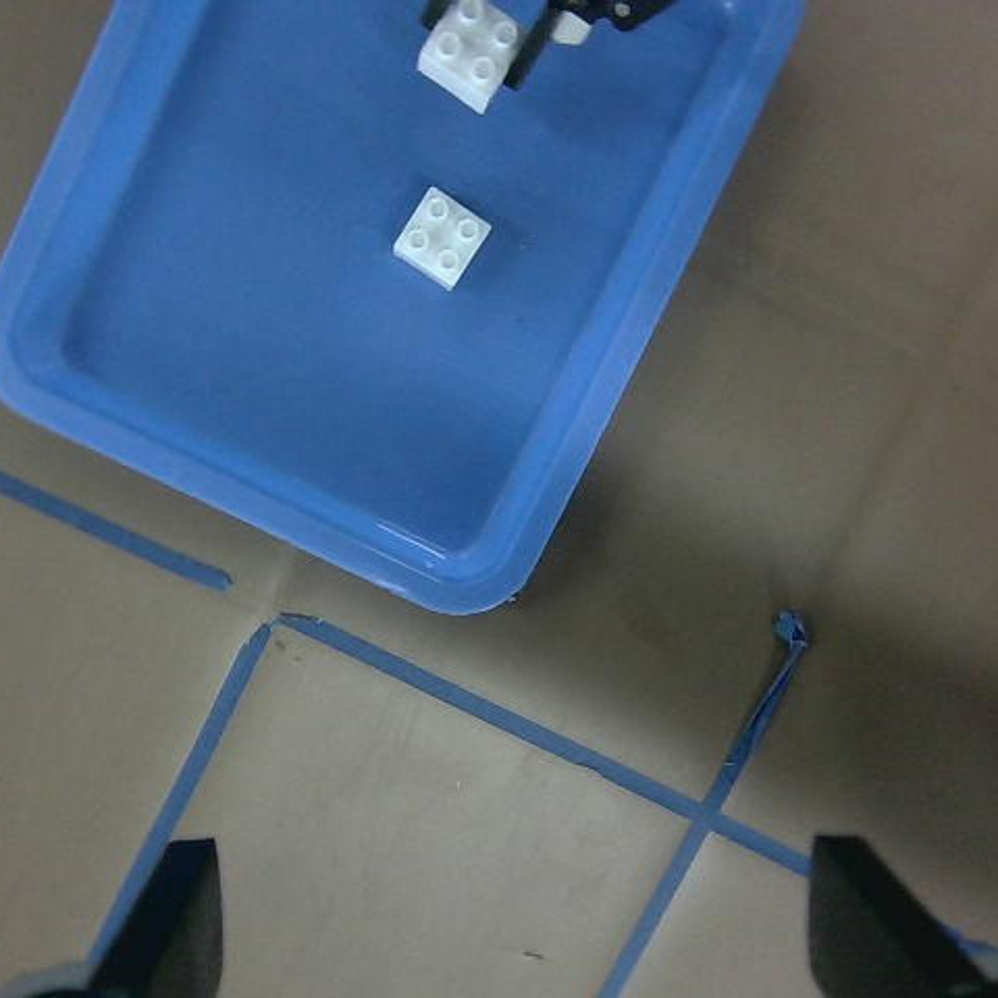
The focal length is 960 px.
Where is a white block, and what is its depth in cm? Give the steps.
Location: (441, 238)
Opposite edges: (420, 271), (462, 206)
Size in pixels = √((462 − 420)² + (271 − 206)²) = 77 px
Physical size ≈ 3.4 cm
Depth = focal length × physical size / size in pixels = 960 × 3.4 / 77 = 42.4 cm
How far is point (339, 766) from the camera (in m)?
0.47
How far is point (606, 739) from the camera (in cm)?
47.6
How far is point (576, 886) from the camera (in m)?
0.48
